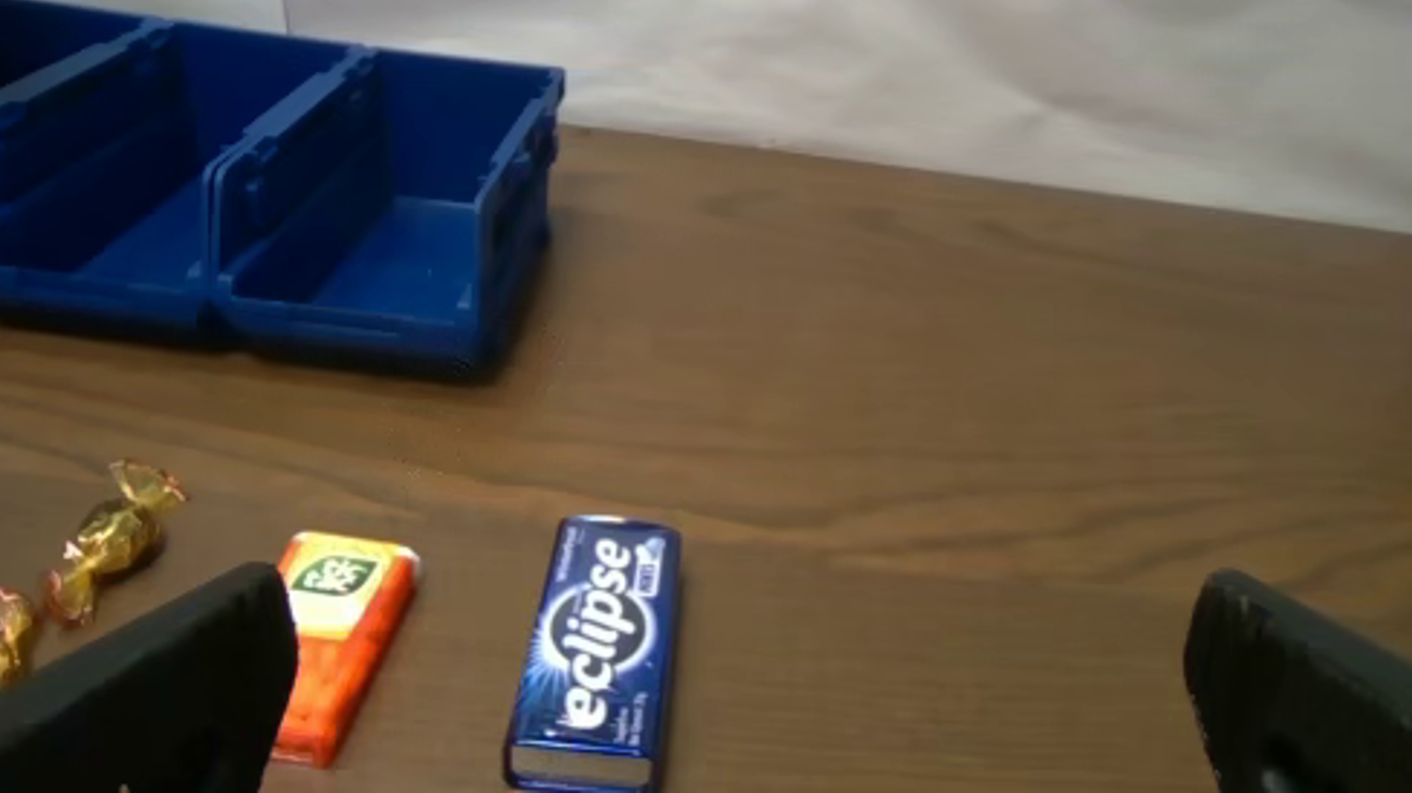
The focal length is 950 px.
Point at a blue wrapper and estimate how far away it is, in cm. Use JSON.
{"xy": [600, 649], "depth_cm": 25.3}
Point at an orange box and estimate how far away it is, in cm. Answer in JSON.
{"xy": [377, 580], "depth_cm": 27.0}
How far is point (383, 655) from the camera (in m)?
0.27
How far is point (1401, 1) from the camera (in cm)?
55.9
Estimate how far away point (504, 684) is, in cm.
26.7
